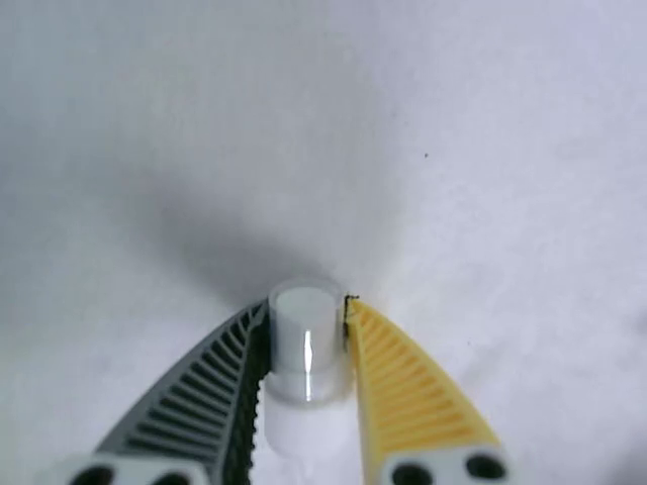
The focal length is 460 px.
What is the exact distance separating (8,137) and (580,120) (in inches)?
5.78

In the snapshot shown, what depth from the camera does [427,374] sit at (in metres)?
0.10

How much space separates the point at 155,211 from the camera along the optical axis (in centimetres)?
12.0

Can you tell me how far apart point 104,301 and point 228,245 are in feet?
0.12

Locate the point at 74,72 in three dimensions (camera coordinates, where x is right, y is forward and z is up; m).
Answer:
(-0.059, 0.109, 0.041)

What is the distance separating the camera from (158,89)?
0.366ft

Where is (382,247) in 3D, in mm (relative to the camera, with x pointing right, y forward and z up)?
(16, 128, 0)

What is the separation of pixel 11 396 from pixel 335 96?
0.396ft

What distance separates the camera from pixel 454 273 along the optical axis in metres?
0.13

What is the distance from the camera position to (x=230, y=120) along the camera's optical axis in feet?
0.38

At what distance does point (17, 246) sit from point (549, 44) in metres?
0.15

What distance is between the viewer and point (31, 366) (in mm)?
127

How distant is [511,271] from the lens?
134 millimetres

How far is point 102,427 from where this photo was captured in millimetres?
135

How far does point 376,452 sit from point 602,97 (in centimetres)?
10.9

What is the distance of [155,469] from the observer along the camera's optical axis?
0.07 metres

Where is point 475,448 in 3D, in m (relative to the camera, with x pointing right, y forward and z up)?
(0.025, 0.077, -0.034)

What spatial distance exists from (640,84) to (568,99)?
0.82 inches
